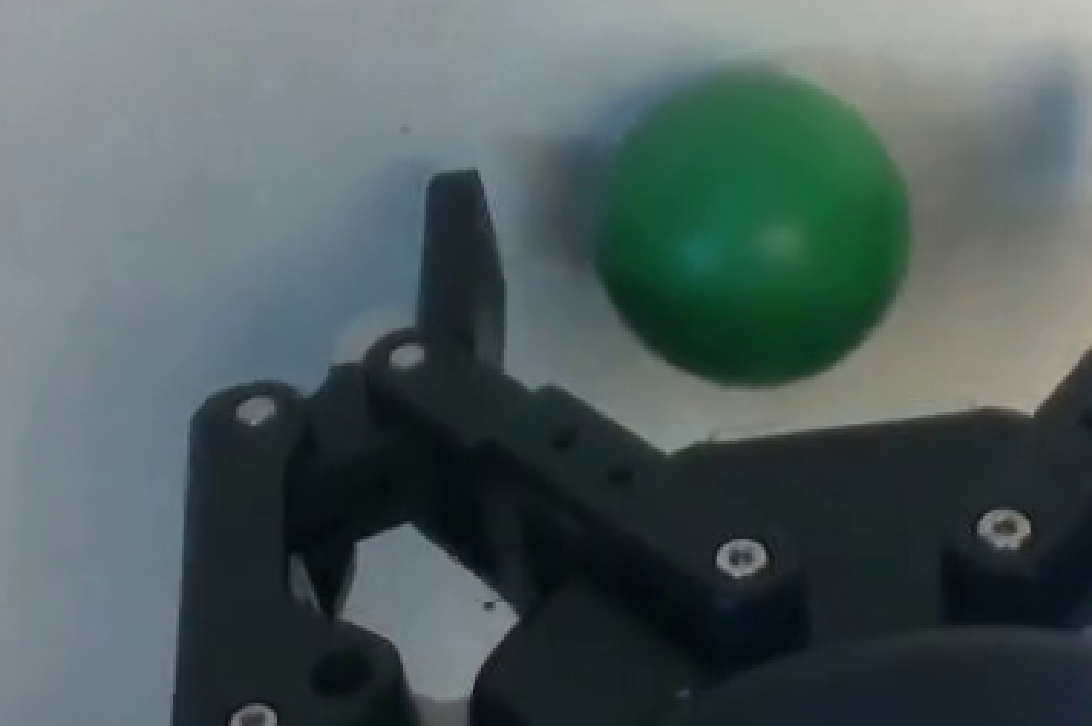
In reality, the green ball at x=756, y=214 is 4 centimeters wide.
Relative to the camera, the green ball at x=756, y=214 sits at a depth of 22 centimeters.
